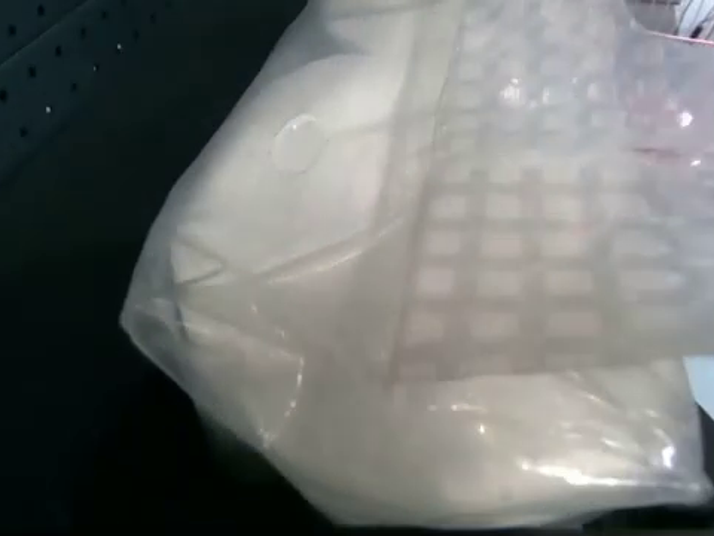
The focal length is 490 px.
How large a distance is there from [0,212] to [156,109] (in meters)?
0.11

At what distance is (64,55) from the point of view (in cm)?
30.6

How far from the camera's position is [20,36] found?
0.28m

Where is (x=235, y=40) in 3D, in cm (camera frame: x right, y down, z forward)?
(-9.3, -17.3, 37.4)

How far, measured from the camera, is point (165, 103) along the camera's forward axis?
1.081ft

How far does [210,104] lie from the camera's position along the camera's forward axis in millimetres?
332

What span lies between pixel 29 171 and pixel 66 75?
69mm

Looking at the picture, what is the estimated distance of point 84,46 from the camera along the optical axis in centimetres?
31.7

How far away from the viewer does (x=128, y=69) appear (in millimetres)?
341

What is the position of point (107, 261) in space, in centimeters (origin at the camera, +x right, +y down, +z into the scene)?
(-13.3, -0.3, 26.0)

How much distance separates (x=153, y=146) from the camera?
308mm

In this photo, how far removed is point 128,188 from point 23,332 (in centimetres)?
9.9

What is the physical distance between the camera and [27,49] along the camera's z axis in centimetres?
28.4

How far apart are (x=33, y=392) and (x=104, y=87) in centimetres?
21.2

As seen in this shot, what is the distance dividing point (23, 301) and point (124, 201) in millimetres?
76

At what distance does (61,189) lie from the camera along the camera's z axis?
28.4 cm

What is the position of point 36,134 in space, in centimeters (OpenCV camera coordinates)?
(-19.6, -8.1, 29.7)

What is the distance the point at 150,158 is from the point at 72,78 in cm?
7.8
